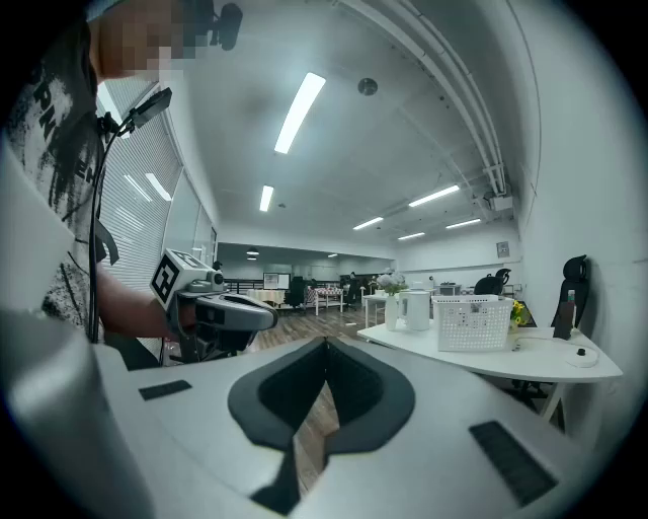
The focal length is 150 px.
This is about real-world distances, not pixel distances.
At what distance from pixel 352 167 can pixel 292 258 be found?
3.888 meters

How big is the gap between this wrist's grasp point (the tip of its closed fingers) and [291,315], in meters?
4.631

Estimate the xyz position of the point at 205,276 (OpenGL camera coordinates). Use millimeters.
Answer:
(-189, -24, -205)

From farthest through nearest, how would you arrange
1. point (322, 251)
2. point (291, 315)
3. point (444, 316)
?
point (322, 251) → point (291, 315) → point (444, 316)

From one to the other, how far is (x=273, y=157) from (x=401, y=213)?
4.676 meters

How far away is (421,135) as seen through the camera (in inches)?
85.93

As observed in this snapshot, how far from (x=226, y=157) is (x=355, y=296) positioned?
5.414 metres

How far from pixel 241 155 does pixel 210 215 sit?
1.545 metres

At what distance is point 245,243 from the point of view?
4.673 meters

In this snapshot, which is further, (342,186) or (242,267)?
(242,267)

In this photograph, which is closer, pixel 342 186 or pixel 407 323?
pixel 407 323

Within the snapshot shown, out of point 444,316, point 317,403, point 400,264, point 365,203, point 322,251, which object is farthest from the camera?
point 400,264

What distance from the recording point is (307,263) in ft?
19.779

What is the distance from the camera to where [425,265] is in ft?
19.694

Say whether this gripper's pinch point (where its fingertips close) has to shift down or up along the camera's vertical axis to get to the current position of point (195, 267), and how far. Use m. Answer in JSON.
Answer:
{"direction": "up", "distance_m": 0.043}

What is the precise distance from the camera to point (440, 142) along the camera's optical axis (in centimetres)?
214.5

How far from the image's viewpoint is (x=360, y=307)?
5.452m

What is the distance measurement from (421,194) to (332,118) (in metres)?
3.626

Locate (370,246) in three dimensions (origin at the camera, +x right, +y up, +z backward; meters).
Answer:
(1.974, 0.615, -6.621)

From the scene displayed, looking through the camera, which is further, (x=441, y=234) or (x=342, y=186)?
(x=441, y=234)

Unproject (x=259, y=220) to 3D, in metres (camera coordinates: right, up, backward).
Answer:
(-2.271, 1.393, -4.989)

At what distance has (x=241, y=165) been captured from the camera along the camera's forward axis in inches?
122.35

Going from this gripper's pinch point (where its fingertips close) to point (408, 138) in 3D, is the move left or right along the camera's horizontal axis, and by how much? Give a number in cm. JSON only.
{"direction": "right", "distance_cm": 164.2}

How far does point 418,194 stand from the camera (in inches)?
166.13

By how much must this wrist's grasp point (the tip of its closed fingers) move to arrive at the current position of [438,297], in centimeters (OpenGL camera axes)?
(63.9, -15.2, -62.5)

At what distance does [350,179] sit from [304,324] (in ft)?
12.946

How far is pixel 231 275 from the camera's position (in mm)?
5201
